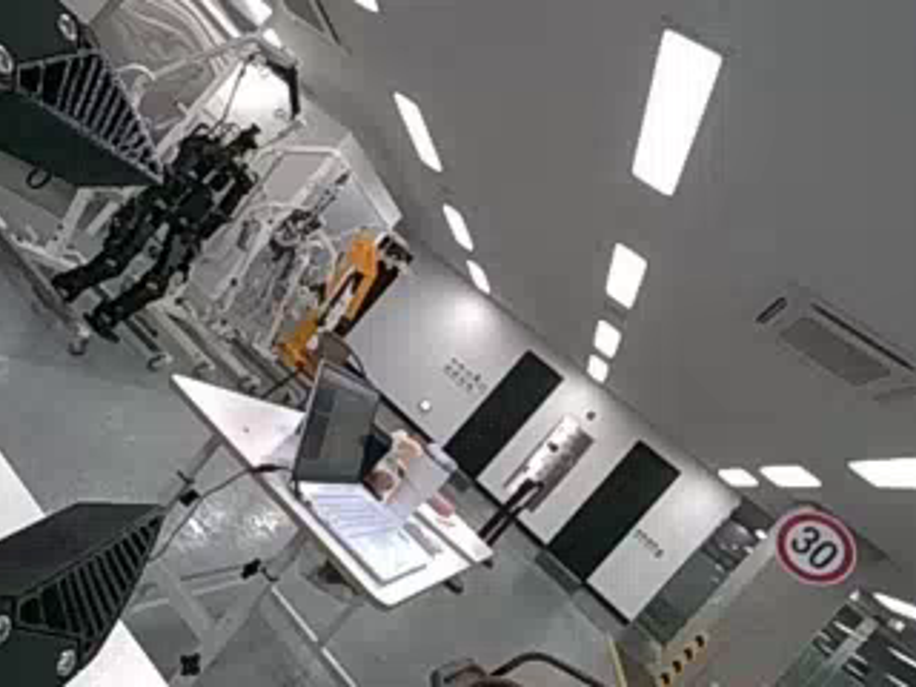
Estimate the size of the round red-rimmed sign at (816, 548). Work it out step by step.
Real size ≈ 44.1 cm
Endpoints: (808, 583), (824, 516)
Size in the image = √((824 - 808)² + (583 - 516)²) = 69 px
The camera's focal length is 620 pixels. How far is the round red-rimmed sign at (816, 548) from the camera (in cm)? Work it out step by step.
Distance = focal length × real size / size in the image = 620 × 44.1 / 69 = 396.3 cm
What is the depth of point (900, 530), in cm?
549.0
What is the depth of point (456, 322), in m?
8.641
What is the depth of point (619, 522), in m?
8.707
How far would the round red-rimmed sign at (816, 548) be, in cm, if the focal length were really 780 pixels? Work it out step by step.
Distance = focal length × real size / size in the image = 780 × 44.1 / 69 = 498.5 cm
